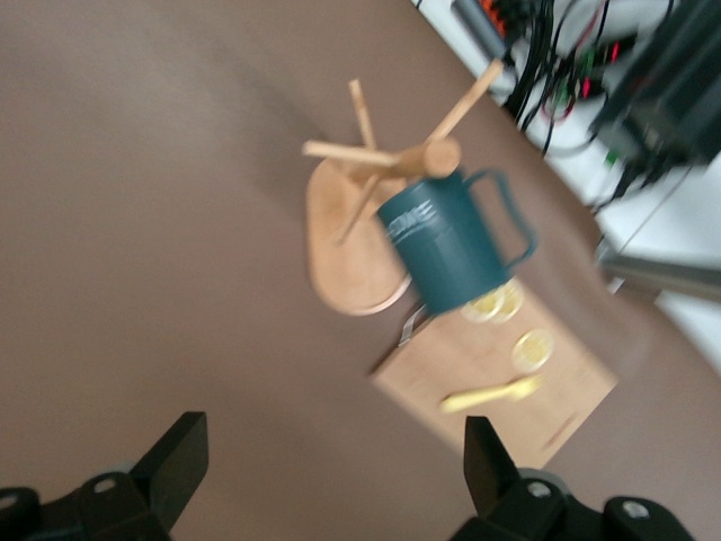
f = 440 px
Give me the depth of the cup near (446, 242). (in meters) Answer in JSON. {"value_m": 0.310}
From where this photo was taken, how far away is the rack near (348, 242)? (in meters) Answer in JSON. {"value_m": 0.570}
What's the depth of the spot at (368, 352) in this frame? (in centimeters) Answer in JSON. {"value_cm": 61.5}
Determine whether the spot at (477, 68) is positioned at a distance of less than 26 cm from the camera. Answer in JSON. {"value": false}
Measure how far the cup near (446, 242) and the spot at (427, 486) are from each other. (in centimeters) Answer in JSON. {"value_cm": 51.1}
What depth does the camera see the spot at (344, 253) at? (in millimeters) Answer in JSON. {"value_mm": 571}
